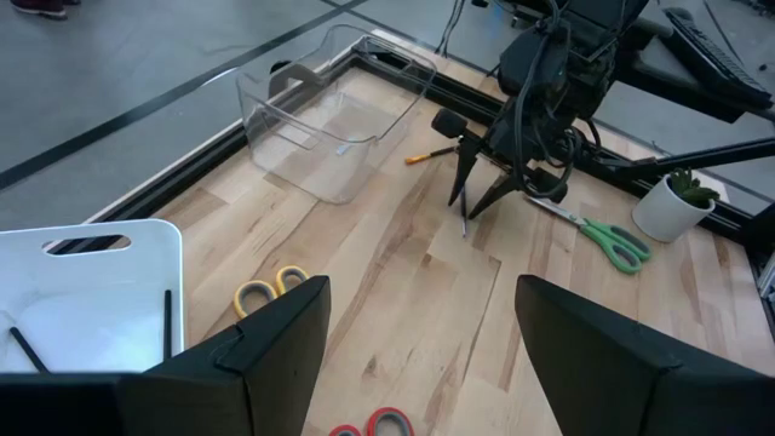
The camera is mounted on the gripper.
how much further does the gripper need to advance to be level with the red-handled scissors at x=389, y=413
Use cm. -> Roughly 16.0 centimetres.
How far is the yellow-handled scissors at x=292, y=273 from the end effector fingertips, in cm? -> Roughly 30.9 centimetres.
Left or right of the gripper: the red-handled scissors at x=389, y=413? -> Left.
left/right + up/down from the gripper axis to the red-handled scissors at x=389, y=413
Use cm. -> 1.2 centimetres left, then 21.1 centimetres down.
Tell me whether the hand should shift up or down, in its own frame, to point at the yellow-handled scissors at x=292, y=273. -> Down.
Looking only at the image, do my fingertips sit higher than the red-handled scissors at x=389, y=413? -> Yes.
